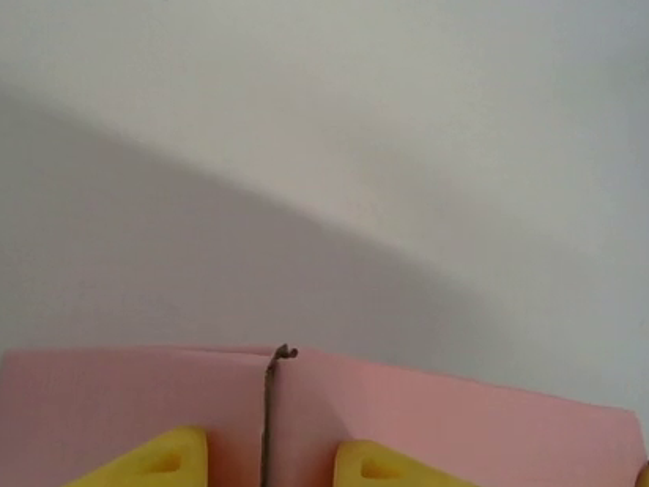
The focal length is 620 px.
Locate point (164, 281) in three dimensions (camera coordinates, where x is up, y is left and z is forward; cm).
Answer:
(-1.1, 4.7, 17.9)

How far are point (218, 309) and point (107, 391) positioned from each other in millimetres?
83

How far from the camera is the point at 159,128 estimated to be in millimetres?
183

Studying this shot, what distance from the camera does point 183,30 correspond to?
0.192 meters

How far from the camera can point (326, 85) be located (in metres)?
0.241

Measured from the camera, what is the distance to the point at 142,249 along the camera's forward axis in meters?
0.174

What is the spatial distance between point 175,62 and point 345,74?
0.270ft

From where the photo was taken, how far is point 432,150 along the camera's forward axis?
0.951 ft

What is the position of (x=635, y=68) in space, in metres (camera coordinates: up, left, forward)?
(0.142, -0.252, 0.523)

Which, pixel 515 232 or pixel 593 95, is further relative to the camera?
pixel 593 95

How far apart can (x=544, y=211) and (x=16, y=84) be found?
0.988 ft

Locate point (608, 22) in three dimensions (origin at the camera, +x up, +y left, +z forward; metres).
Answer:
(0.167, -0.215, 0.486)

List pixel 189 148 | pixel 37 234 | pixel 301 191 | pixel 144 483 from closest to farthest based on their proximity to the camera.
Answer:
pixel 144 483
pixel 37 234
pixel 189 148
pixel 301 191

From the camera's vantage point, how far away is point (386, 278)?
25.6 centimetres

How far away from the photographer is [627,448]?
0.583 feet

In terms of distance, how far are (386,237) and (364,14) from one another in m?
0.094

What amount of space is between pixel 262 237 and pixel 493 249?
156mm

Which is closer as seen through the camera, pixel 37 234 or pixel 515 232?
pixel 37 234

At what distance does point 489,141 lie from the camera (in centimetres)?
33.0

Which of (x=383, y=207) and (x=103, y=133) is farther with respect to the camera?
(x=383, y=207)

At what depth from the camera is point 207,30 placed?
19.9 centimetres

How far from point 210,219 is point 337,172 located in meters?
0.066

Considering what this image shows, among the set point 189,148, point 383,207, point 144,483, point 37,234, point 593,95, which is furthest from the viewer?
point 593,95
